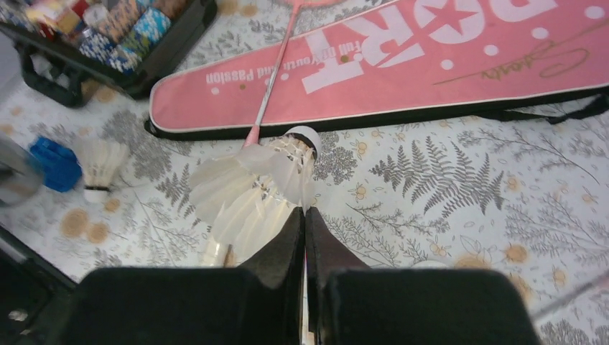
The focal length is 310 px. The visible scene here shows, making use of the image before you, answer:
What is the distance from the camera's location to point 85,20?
45.5 cm

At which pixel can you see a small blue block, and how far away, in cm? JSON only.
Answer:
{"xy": [56, 164], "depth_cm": 40.7}

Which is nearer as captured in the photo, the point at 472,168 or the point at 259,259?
the point at 259,259

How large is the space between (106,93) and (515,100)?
0.583 meters

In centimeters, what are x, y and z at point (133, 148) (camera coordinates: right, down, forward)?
(-25.0, -4.0, 44.5)

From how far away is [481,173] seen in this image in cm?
37.3

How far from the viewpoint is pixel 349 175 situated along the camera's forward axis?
1.286 feet

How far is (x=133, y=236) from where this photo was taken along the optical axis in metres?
0.399

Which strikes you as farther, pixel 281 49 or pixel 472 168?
pixel 281 49

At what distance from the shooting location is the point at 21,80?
0.524m

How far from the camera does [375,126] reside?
411 mm

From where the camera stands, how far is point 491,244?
0.345 metres

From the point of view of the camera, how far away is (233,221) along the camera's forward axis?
168 millimetres

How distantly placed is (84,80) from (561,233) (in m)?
0.654

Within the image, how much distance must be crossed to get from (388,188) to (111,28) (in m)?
0.446

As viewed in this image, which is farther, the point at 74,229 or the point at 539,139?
the point at 74,229

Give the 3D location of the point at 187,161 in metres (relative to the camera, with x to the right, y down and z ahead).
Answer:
(-0.166, -0.020, 0.426)

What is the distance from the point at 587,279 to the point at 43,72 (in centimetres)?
78.3

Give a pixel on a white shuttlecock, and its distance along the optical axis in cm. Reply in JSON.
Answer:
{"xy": [251, 190], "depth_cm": 16.5}
